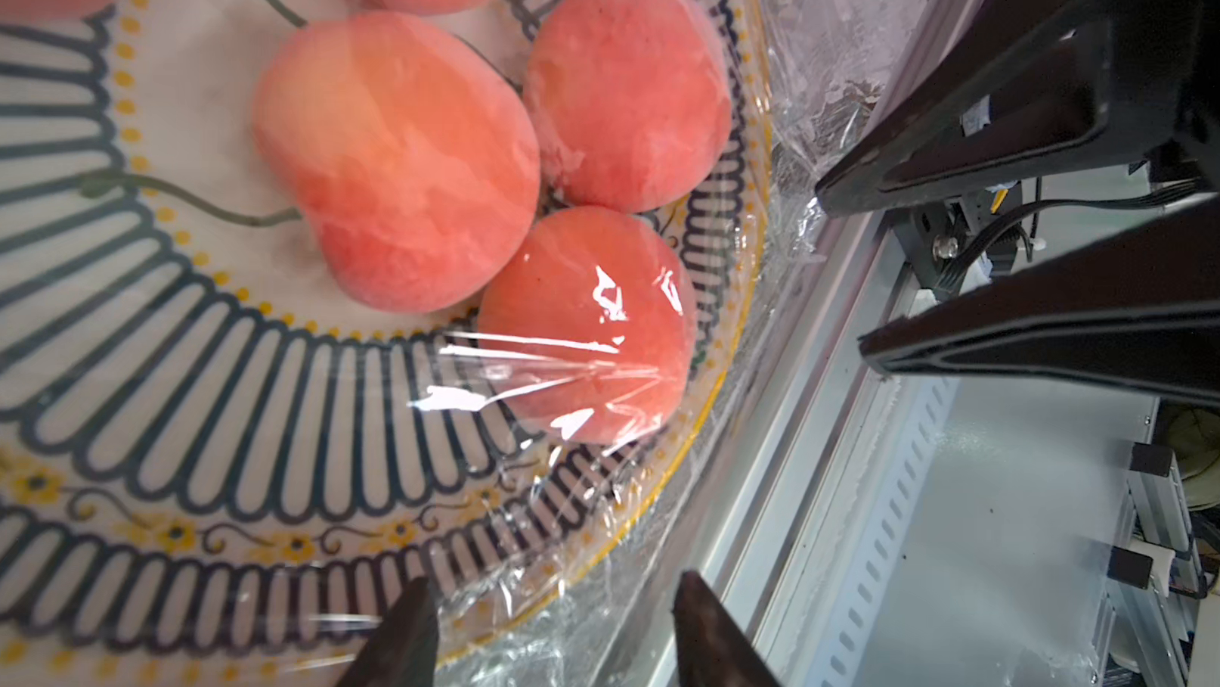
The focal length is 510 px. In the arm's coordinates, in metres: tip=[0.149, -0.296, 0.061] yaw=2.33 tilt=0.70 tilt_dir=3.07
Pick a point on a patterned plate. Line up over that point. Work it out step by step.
Patterned plate: pixel (72, 350)
Spot straight below the gripper: (493, 537)
Error right in the picture ≈ -0.075 m
Error up in the picture ≈ 0.043 m
Picture right, in the arm's axes = (cos(yaw), sin(yaw)) = (cos(2.33), sin(2.33)) = (-0.688, 0.725)
Picture up, in the arm's axes = (-sin(yaw), cos(yaw)) = (-0.725, -0.688)
Move = error right × picture right + error up × picture up = -0.075 × (-0.688, 0.725) + 0.043 × (-0.725, -0.688) = (0.020, -0.084) m
Target = tip + move = (0.149, -0.296) + (0.020, -0.084) = (0.169, -0.380) m
Length of the move = √(0.020² + (-0.084)²) = 0.086 m
Lined up to begin with (within 0.02 m)? 0.086 ≥ 0.02, so no
